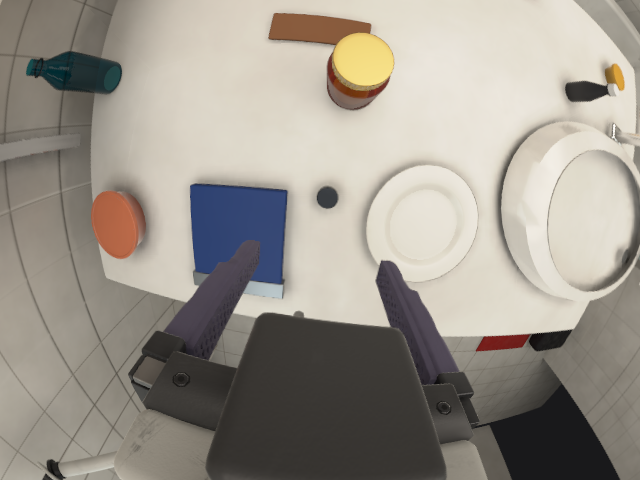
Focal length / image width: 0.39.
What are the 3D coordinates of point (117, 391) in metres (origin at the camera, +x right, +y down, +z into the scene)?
(-0.689, 0.515, 0.548)

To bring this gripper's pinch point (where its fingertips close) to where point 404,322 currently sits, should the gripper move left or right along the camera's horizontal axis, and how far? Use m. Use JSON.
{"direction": "right", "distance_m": 0.039}

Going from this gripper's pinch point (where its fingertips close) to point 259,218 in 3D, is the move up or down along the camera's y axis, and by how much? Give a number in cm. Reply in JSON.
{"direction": "up", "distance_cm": 4.7}

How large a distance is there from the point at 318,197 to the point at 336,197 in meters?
0.026

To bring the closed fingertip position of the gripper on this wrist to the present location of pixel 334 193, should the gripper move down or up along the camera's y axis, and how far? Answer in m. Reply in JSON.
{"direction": "up", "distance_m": 0.082}

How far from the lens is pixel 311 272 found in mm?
427

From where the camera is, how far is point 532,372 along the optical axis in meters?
1.845

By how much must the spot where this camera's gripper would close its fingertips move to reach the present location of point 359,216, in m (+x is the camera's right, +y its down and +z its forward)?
(0.062, -0.051, 0.221)

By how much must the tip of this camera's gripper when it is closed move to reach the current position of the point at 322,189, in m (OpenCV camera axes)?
(0.004, -0.087, 0.190)

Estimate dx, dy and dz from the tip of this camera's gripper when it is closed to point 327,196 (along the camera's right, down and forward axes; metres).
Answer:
(0.011, -0.078, 0.193)

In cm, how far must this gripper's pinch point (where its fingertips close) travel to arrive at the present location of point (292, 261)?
25.7

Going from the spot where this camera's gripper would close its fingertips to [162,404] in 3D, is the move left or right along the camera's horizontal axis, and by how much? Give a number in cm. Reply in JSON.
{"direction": "left", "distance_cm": 3.5}

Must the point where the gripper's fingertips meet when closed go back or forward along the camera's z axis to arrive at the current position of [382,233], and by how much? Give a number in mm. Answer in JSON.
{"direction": "forward", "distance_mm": 217}

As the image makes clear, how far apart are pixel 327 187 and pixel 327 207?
3.0cm

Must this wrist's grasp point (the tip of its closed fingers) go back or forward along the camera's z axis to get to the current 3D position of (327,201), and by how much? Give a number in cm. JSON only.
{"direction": "forward", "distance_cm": 19.6}

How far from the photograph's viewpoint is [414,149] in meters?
0.349

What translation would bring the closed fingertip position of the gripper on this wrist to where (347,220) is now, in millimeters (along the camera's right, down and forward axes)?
(43, -45, 224)

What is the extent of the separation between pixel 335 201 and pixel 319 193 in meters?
0.026

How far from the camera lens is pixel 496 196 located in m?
0.367

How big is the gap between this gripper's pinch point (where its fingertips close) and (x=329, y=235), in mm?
235
